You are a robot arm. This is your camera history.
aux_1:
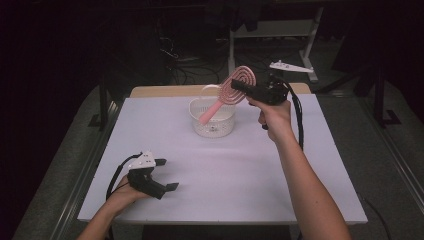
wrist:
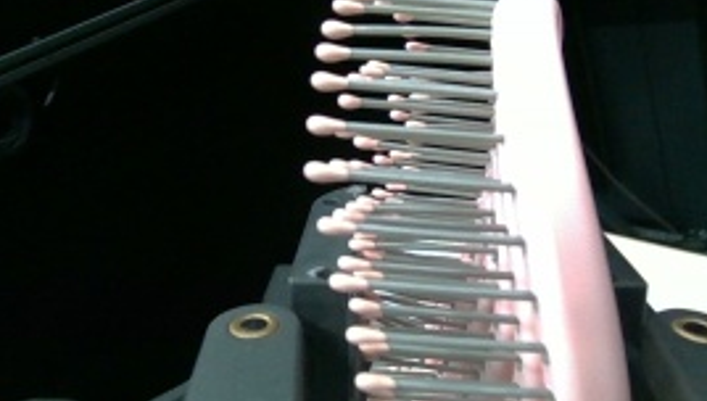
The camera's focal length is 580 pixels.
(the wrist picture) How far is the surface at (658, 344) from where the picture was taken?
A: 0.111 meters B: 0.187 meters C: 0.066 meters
C
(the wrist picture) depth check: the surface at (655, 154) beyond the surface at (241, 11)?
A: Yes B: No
A
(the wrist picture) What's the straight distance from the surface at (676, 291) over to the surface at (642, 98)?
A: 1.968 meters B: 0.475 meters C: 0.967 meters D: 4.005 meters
C
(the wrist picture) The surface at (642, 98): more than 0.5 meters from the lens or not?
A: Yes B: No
A
